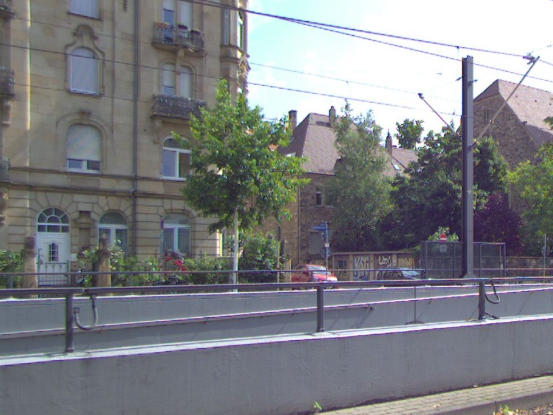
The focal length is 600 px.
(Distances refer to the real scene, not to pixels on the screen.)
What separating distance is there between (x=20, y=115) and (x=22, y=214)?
13.7 feet

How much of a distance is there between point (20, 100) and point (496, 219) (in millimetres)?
28433

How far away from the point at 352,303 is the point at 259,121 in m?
11.3

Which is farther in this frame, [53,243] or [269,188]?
[53,243]

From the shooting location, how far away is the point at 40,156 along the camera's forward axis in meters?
30.2

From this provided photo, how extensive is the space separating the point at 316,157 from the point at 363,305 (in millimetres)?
43184

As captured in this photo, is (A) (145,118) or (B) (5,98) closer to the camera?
(B) (5,98)

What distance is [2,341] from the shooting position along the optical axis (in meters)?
11.5

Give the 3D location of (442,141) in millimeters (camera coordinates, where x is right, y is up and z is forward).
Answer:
(12689, 4962, 44908)

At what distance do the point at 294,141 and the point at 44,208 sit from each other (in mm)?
32865

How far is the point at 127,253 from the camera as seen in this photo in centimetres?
3144

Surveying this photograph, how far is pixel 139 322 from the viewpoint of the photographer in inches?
491

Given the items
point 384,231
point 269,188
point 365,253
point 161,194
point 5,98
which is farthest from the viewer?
point 384,231

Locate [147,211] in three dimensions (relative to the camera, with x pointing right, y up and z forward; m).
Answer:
(-6.18, -0.28, 31.73)

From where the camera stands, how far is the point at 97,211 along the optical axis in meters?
31.2

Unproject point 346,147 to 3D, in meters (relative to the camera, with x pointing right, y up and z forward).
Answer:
(6.16, 5.01, 52.59)

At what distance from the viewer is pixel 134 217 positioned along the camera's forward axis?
1241 inches

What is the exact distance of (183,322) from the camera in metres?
12.8

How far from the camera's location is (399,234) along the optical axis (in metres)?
53.7

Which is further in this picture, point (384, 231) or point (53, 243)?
point (384, 231)

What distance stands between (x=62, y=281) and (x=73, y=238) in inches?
78.3

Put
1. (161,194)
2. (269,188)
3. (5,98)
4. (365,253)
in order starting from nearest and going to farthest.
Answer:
(269,188), (5,98), (161,194), (365,253)

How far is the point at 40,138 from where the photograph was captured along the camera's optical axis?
30.3m
